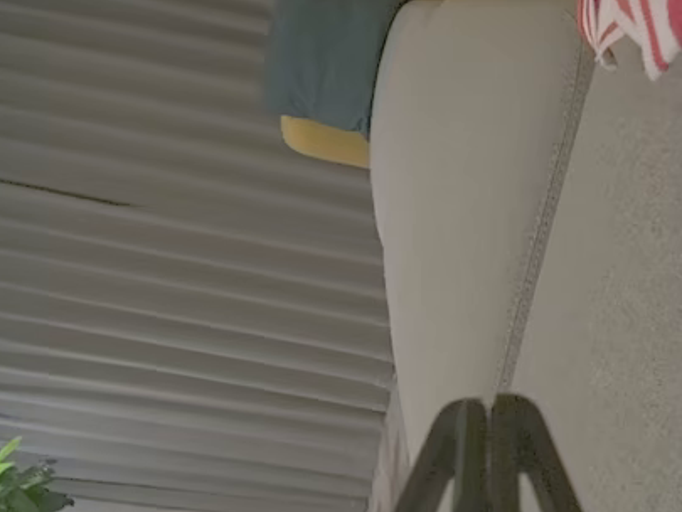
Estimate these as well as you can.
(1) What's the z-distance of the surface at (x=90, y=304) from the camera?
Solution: Roughly 4.12 metres.
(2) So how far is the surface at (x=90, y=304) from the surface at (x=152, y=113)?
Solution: Roughly 0.94 metres.
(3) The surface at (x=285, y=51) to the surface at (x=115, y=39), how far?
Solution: Roughly 1.22 metres.
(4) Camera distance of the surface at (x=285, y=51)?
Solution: Roughly 2.91 metres.
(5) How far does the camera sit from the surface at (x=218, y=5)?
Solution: Roughly 3.78 metres.
